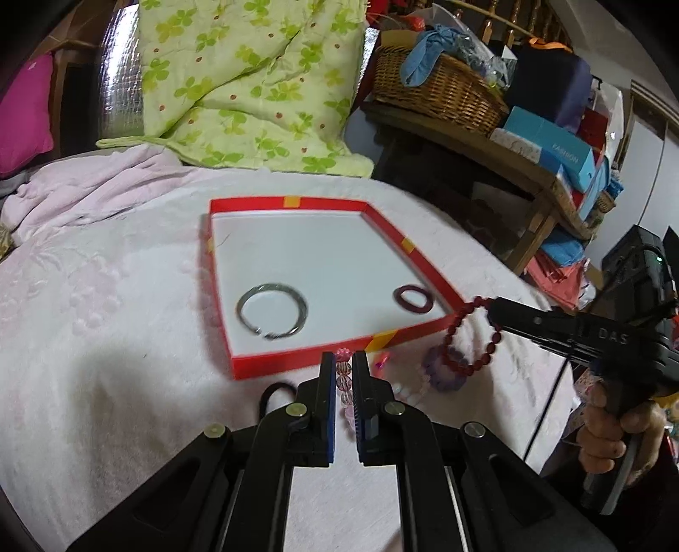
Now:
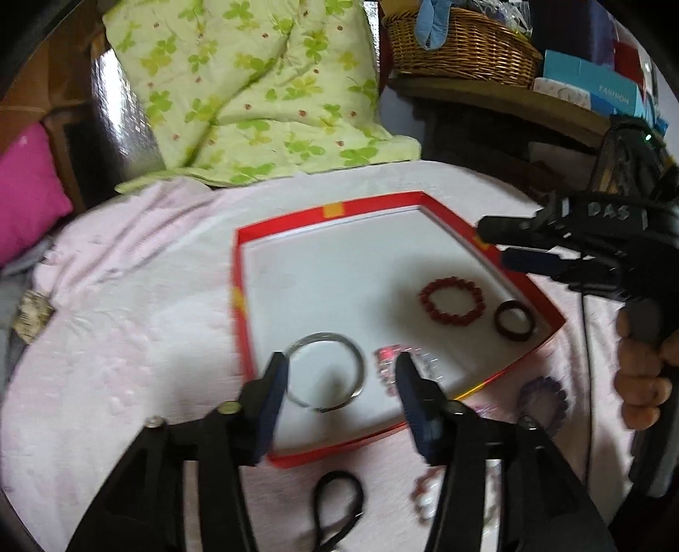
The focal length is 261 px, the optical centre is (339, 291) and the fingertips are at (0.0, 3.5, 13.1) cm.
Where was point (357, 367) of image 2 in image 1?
[300, 311]
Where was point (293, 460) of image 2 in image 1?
[243, 363]
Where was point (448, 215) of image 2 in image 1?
[385, 224]
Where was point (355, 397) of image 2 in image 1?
[297, 330]
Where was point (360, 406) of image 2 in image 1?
[300, 338]
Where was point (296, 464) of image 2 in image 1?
[245, 366]
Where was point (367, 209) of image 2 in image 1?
[319, 207]
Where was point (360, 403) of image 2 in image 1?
[301, 335]
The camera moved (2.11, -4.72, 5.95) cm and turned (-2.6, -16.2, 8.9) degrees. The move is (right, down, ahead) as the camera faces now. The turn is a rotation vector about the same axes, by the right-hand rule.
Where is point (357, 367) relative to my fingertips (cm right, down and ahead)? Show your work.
In image 1: (300, 311)
Lens distortion: small
With the camera's turn undone = (300, 311) rotated by (2.6, 16.2, -8.9) degrees = (377, 299)
Parallax in y = 299 - 367 = -68 px
Pixels from centre = 299 - 291 = 8 px
Depth = (focal length * move down - pixels from centre * move ahead) / parallax = (261 * (-4.72) - 8 * 5.95) / (-68) = (-1231.92 - 47.6) / (-68) = -1279.52 / (-68) = 18.8 cm
Right of the camera: about 1.4 cm
Down from the camera: about 5.7 cm
From the fingertips = (right, down, depth) - fingertips = (1.4, 5.7, 18.8) - (0.0, 3.5, 13.1) = (1.4, 2.2, 5.7) cm
If I closed now, would that point be between the fingertips? no
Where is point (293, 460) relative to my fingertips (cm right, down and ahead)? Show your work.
In image 1: (243, 363)
Lens distortion: too large to triangulate
Depth by eye: about 12.4 cm
Right of the camera: about -2.6 cm
Down from the camera: about 9.6 cm
From the fingertips = (right, down, depth) - fingertips = (-2.6, 9.6, 12.4) - (0.0, 3.5, 13.1) = (-2.6, 6.1, -0.7) cm
If I closed now, would that point be between the fingertips? no
